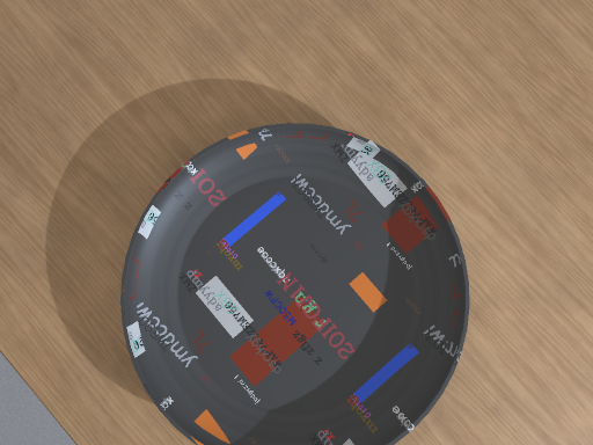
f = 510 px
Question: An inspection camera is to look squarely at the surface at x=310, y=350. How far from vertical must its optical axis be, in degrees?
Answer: Approx. 0°.

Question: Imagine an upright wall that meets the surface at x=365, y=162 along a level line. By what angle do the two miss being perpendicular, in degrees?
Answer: Approx. 38°.

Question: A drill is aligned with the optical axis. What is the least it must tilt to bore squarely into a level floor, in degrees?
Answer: Approx. 7°.

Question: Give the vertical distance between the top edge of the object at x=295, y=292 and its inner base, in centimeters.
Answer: Approx. 3 cm.

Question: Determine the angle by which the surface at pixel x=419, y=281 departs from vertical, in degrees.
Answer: Approx. 66°.

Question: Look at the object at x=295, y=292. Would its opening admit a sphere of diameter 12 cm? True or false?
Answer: True.

